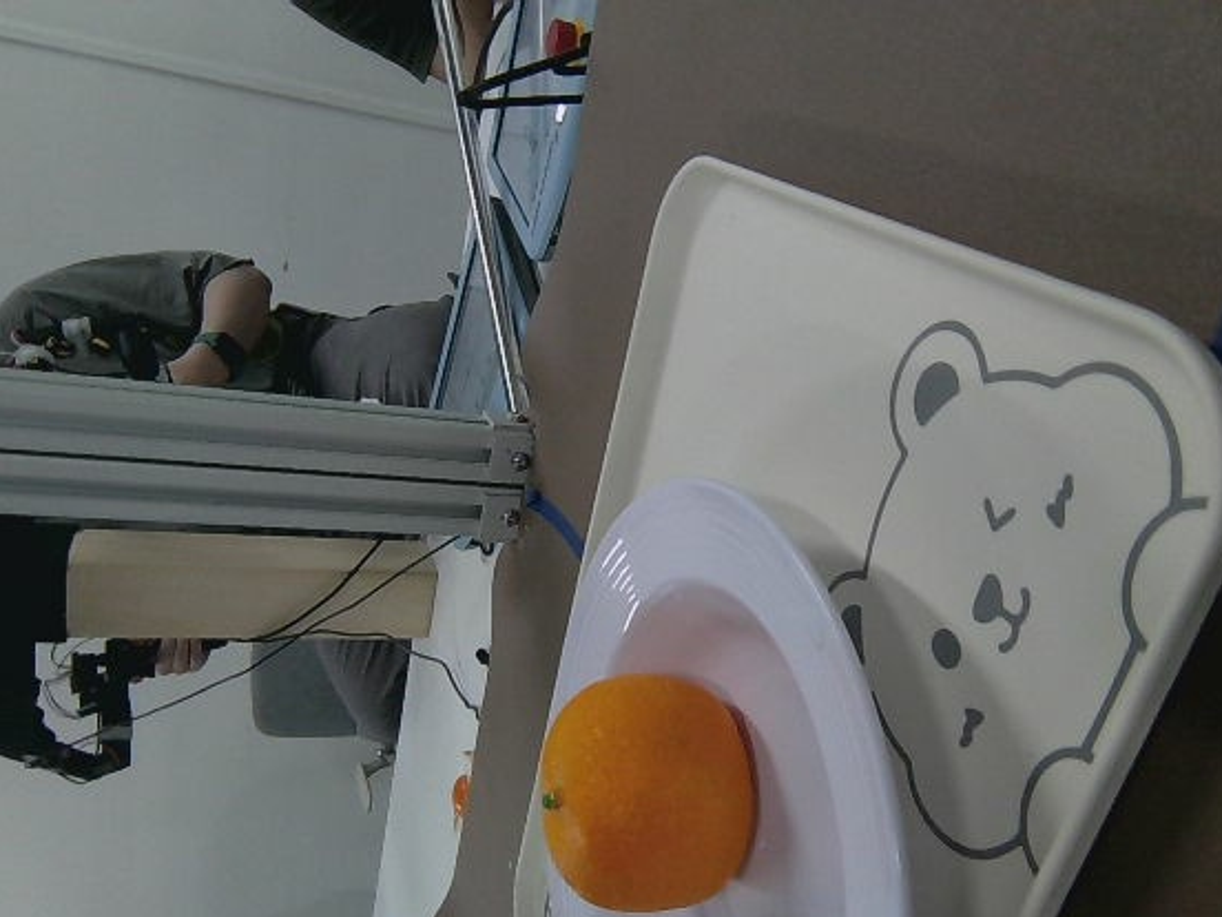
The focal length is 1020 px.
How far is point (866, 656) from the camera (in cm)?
27.4
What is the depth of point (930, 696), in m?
0.249
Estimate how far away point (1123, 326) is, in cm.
19.4
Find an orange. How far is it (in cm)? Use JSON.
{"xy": [647, 763], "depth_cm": 30.0}
